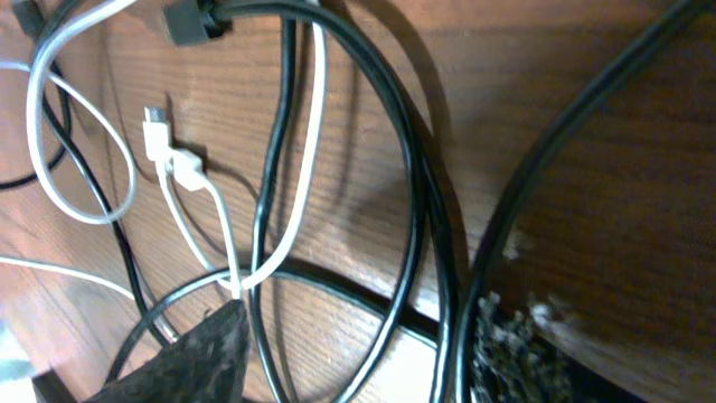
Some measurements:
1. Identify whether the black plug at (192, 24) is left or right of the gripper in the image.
left
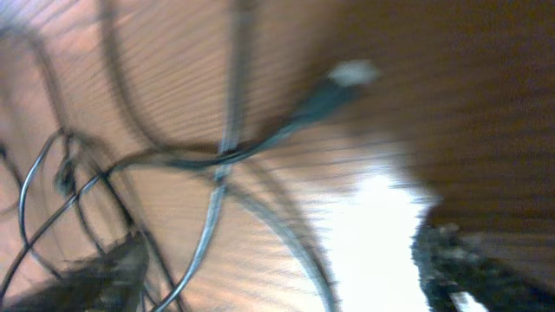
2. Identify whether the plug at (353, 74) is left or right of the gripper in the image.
right
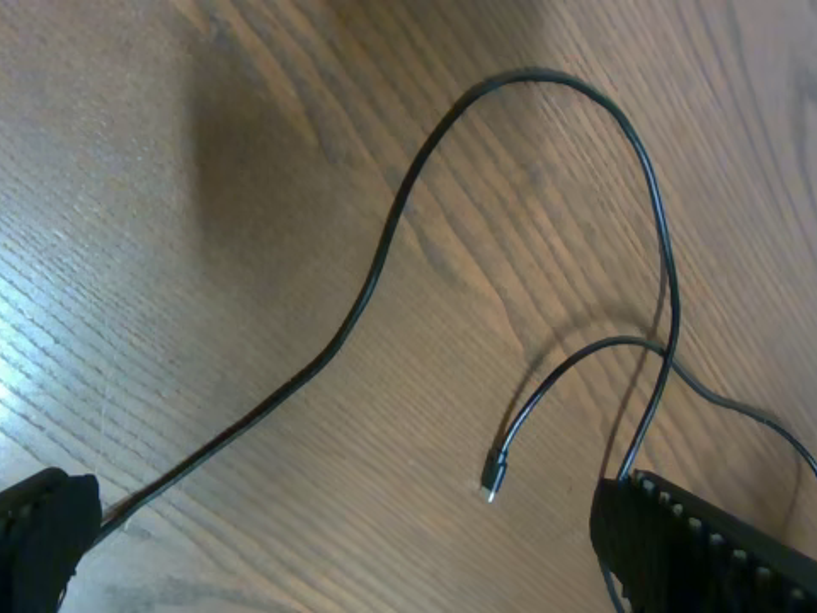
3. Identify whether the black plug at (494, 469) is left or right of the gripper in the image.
right
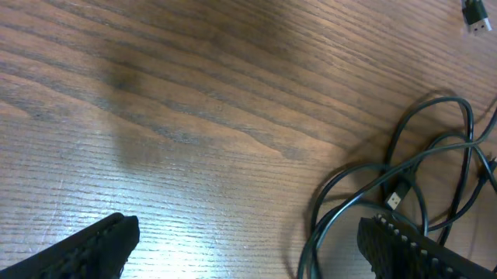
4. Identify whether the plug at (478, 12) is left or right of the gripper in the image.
right
